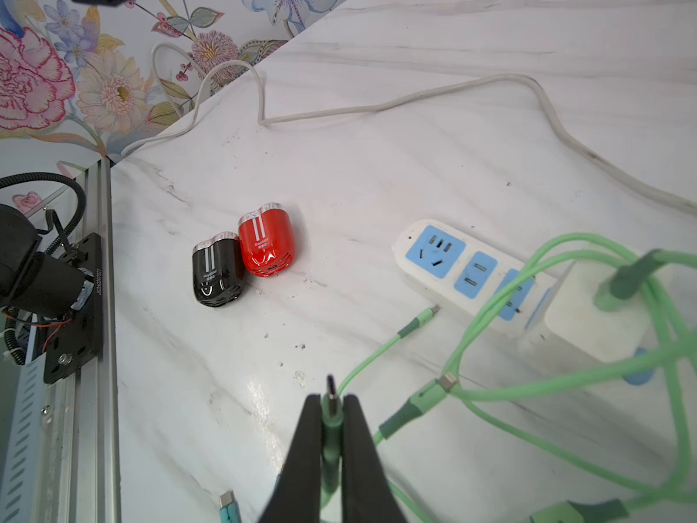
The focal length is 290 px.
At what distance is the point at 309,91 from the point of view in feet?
1.423

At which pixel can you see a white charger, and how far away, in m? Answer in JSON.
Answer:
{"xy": [592, 321], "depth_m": 0.135}

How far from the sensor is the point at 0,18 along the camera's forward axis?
1.218 feet

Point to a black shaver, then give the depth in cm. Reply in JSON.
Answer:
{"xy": [216, 271], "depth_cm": 28.5}

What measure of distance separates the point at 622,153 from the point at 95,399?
0.539 m

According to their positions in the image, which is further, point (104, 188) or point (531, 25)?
point (104, 188)

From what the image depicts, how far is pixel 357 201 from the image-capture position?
12.32 inches

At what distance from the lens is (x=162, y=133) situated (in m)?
0.520

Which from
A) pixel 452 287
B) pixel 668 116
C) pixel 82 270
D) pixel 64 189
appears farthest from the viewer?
pixel 64 189

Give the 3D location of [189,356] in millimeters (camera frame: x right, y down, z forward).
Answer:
(-159, 88, 285)

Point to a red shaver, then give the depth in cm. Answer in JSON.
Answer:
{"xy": [265, 242], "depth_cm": 28.1}

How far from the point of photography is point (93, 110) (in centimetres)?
48.9

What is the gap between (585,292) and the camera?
0.140m

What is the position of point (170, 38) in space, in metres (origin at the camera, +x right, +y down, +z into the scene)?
(-0.317, -0.370, 0.487)

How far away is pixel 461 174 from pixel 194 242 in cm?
31.7

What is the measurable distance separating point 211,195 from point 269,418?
11.14 inches

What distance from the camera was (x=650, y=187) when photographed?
0.236m

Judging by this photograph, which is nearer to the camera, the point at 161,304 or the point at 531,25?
the point at 161,304

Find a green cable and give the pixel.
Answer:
[559,382]

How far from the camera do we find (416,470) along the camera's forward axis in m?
0.198

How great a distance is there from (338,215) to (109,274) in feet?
1.055
